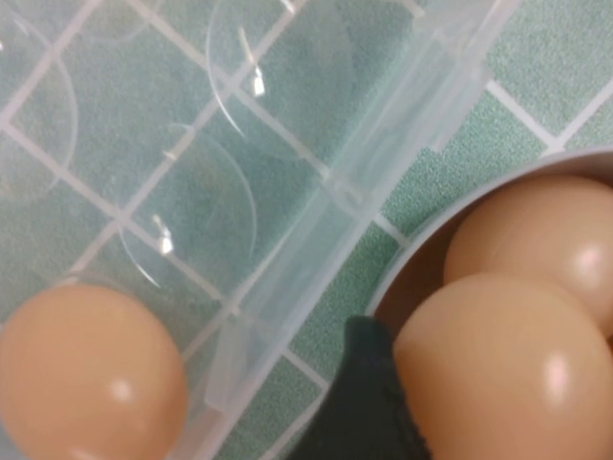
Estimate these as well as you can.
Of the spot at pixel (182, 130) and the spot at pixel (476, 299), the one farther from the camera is the spot at pixel (182, 130).
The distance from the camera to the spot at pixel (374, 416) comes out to 7.6 cm.
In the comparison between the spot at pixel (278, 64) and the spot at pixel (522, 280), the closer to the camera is the spot at pixel (522, 280).
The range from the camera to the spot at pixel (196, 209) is 15.2 cm.
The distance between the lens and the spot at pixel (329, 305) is 15.8 cm.
